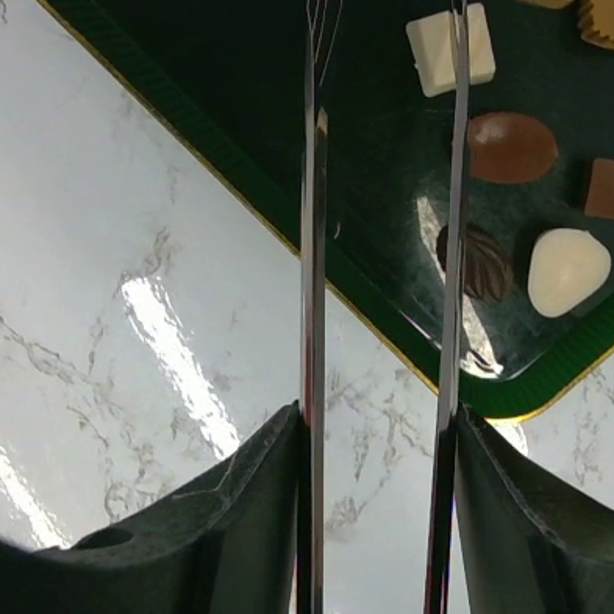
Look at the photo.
In a horizontally flipped, selfie-style version of this photo, is the chocolate at (514, 147) on the left or right? Answer in JSON.
Answer:
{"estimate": "left"}
Suppose the chocolate at (514, 147) gets nudged to the left in the picture; would it end up more centred? Answer in JSON.
Answer:
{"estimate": "yes"}
